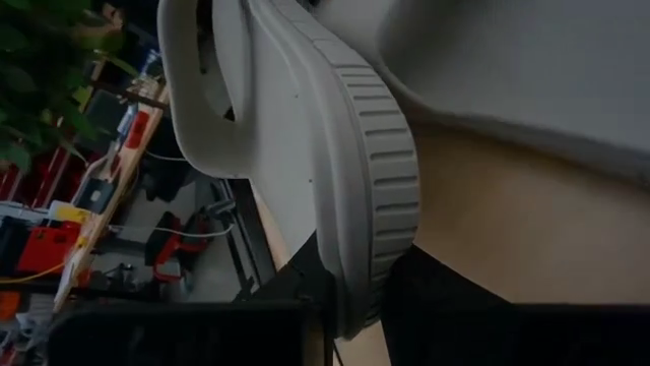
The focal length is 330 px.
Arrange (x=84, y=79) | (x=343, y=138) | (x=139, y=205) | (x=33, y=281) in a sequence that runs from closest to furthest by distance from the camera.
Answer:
(x=343, y=138)
(x=84, y=79)
(x=33, y=281)
(x=139, y=205)

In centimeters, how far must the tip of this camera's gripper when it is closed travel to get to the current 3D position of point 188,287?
283.2

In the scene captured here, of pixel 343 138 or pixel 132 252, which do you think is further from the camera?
pixel 132 252

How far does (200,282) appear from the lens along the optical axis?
2473 millimetres

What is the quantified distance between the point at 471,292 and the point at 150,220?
2.996 metres

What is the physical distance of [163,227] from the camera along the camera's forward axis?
255.8cm

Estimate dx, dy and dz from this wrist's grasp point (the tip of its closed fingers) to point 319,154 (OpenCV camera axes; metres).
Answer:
(-0.012, -0.027, -0.033)

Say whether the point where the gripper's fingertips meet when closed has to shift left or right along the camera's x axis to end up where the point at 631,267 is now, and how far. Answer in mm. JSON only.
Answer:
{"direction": "right", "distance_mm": 74}

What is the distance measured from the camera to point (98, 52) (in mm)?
338

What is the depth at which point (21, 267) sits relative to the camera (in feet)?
7.019

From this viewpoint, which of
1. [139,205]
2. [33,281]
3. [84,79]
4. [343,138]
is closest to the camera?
[343,138]

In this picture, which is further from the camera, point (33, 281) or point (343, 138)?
point (33, 281)

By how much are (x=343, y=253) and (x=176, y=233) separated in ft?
8.785

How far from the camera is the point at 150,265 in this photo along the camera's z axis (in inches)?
99.71

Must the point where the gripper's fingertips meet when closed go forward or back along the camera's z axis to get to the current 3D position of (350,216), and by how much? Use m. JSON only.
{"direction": "back", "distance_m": 0.036}

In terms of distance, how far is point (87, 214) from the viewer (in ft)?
7.123

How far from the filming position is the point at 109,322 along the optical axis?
35 mm

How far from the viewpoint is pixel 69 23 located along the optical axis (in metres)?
0.277

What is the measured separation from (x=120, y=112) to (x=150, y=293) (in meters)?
1.611

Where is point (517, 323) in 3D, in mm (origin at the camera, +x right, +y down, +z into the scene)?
(21, 15, 35)

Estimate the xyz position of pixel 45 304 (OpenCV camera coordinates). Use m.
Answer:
(-1.905, 0.798, 2.200)

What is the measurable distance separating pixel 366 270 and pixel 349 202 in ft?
0.054

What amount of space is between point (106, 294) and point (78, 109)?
2.948m

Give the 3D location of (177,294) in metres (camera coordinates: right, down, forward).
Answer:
(-1.232, 0.886, 2.684)

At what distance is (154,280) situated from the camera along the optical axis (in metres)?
2.940

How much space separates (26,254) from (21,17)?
268.9cm

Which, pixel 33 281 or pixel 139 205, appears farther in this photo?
pixel 139 205
